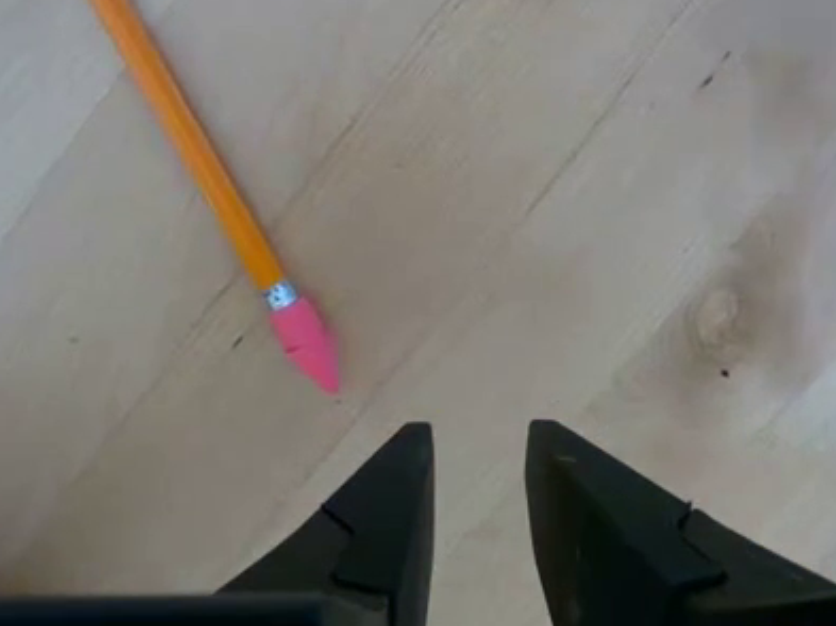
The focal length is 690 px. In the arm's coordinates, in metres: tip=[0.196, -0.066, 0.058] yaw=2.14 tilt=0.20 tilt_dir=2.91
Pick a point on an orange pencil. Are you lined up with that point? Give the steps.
Orange pencil: at (305, 335)
Going straight down, the gripper lands at: (414, 359)
Gap right in the image: about -0.028 m
Gap up in the image: about 0.008 m
Image right, in the arm's axes = (cos(yaw), sin(yaw)) = (cos(2.14), sin(2.14)) = (-0.539, 0.842)
Image up, in the arm's axes = (-sin(yaw), cos(yaw)) = (-0.842, -0.539)
Move = gap right * image right + gap up * image up = -0.028 * (-0.539, 0.842) + 0.008 * (-0.842, -0.539) = (0.008, -0.028) m
Target = tip + move = (0.196, -0.066) + (0.008, -0.028) = (0.204, -0.094) m
Distance to move = sqrt(0.008^2 + (-0.028)^2) = 0.029 m
Lined up (within 0.02 m)? 0.029 >= 0.02, so no
